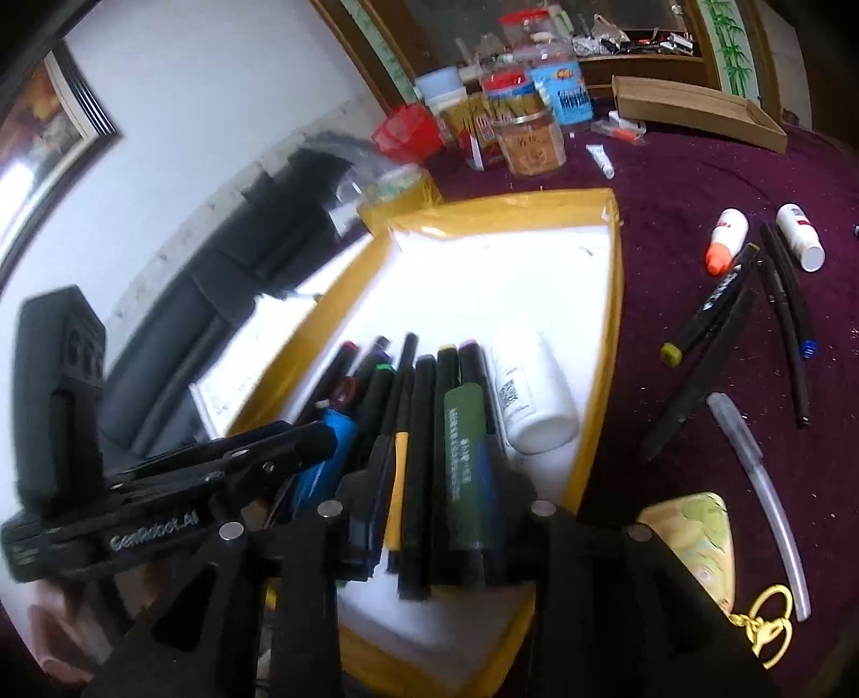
3 inches wide hole, the white bottle located at (532,391) pass or not
yes
Which one is deeper in the image, the white bottle located at (532,391) or the white tube located at (597,151)?
the white tube
